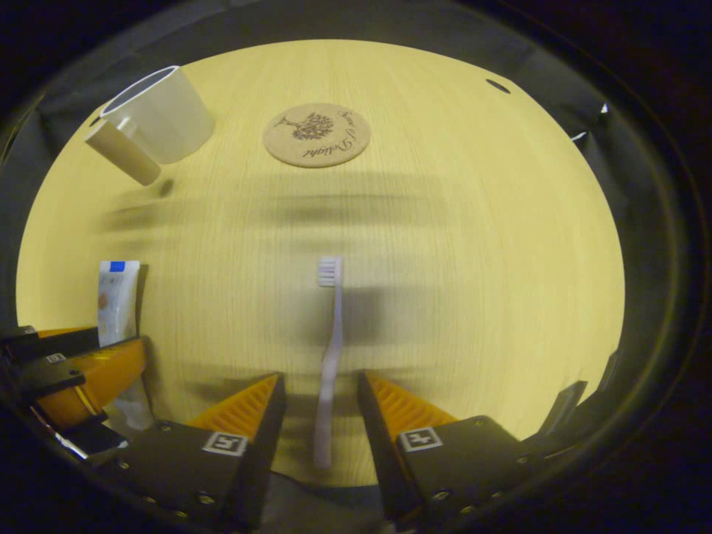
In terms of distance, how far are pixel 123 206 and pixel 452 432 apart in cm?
30.6

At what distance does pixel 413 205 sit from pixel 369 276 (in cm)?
6.9

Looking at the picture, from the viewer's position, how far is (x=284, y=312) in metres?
0.142

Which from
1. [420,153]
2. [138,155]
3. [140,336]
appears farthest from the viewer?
[420,153]

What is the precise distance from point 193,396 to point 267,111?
29.3 centimetres

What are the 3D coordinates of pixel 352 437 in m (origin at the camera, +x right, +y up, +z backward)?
(0.004, -0.138, -0.131)

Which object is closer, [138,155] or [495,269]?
[138,155]

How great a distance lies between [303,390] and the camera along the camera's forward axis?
134mm

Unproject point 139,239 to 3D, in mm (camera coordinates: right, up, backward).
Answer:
(-178, 28, -137)

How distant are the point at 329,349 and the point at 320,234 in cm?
8.4

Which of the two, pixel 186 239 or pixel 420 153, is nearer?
pixel 186 239

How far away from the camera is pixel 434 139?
7.50 inches

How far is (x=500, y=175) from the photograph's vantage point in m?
0.192

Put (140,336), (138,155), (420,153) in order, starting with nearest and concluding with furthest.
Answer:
(138,155)
(140,336)
(420,153)

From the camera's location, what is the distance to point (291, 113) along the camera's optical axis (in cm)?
17.0

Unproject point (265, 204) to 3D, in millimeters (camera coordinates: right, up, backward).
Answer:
(-63, 51, -154)

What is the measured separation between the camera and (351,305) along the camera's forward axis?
14.8 cm

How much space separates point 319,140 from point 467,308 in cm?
18.4

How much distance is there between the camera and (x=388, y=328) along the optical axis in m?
0.148

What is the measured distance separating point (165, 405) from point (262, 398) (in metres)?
0.116

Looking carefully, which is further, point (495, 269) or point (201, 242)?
point (495, 269)

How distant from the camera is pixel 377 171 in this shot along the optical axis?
17.1 centimetres

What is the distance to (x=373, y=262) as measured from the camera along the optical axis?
0.155 meters
